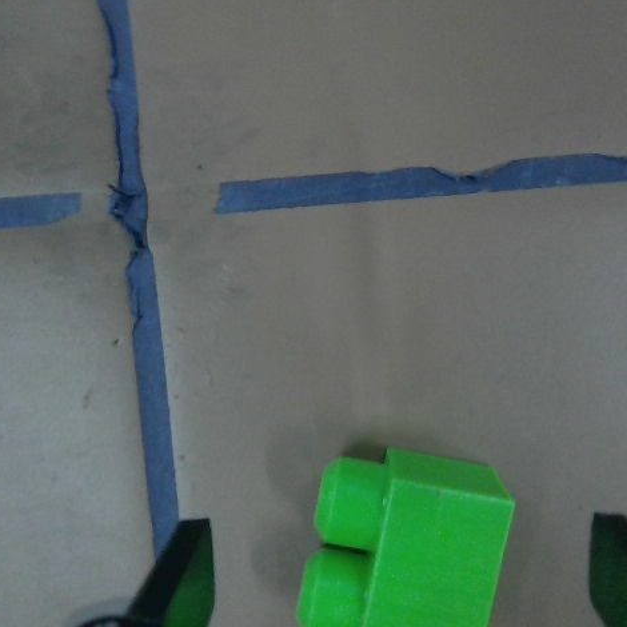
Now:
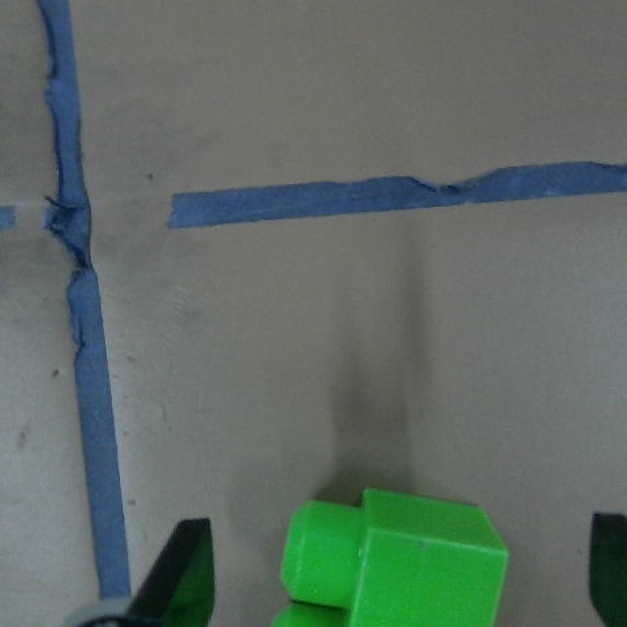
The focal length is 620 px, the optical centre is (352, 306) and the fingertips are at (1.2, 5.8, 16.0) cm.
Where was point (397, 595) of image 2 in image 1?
[416, 538]
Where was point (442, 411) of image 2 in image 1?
[458, 379]
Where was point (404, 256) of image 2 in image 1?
[426, 240]
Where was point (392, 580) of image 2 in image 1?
[412, 526]
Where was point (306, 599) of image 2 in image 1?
[336, 542]
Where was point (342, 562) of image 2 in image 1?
[368, 510]
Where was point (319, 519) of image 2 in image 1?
[348, 473]
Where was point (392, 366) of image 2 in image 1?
[414, 339]
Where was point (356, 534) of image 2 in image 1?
[381, 486]
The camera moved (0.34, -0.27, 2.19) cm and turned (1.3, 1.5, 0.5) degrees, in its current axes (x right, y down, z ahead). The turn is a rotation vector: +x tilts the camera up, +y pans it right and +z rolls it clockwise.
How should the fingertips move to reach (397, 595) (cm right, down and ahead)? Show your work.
Match in image 1: (416, 538)
Lens distortion: small
Without the rotation = (416, 538) rotated by (-1.3, -1.5, -0.5) degrees = (402, 553)
Shift in y = 553 - 595 = -42 px
Pixels from centre = 553 - 306 = 247 px
Depth = (focal length · move down - pixels from centre · move ahead) / shift = (620 · (-0.27) - 247 · 2.19) / (-42) = (-167.4 - 540.93) / (-42) = -708.33 / (-42) = 16.9 cm
Right of the camera = (x - centre x) · depth / focal length = (397 - 352) · 16.9 / 620 = 1.2 cm
Down from the camera = (y - centre y) · depth / focal length = (595 - 306) · 16.9 / 620 = 7.9 cm
Offset = (right, down, depth) - fingertips = (1.2, 7.9, 16.9) - (1.2, 5.8, 16.0) = (0.0, 2.1, 0.9) cm
Would closing now pinch that exact spot? no
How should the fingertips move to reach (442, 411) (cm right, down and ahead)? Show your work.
Match in image 1: (458, 379)
Lens distortion: small
Without the rotation = (458, 379) rotated by (-1.3, -1.5, -0.5) degrees = (442, 392)
Shift in y = 392 - 411 = -19 px
Pixels from centre = 392 - 306 = 86 px
Depth = (focal length · move down - pixels from centre · move ahead) / shift = (620 · (-0.27) - 86 · 2.19) / (-19) = (-167.4 - 188.34) / (-19) = -355.74 / (-19) = 18.7 cm
Right of the camera = (x - centre x) · depth / focal length = (442 - 352) · 18.7 / 620 = 2.7 cm
Down from the camera = (y - centre y) · depth / focal length = (411 - 306) · 18.7 / 620 = 3.2 cm
Offset = (right, down, depth) - fingertips = (2.7, 3.2, 18.7) - (1.2, 5.8, 16.0) = (1.5, -2.6, 2.7) cm
Would closing now pinch that exact spot? no
